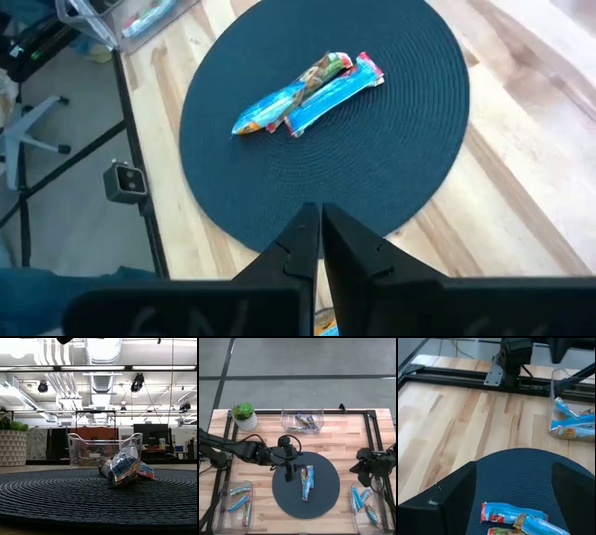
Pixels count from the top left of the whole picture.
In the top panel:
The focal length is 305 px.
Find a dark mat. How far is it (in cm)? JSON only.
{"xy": [391, 177], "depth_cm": 32.2}
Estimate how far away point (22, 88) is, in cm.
232.7
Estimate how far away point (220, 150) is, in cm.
41.7
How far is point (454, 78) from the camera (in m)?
0.325
